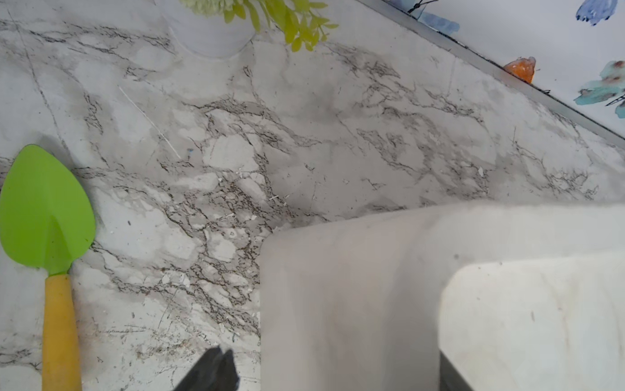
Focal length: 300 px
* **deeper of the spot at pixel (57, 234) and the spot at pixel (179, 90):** The spot at pixel (179, 90)
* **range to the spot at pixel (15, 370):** 26.7 cm
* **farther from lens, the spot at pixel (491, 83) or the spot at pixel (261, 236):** The spot at pixel (491, 83)
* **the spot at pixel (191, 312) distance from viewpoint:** 30.9 cm
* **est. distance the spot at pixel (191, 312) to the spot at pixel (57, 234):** 14.0 cm
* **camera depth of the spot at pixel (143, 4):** 33.0 cm
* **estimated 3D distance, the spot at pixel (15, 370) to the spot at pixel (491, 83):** 63.7 cm
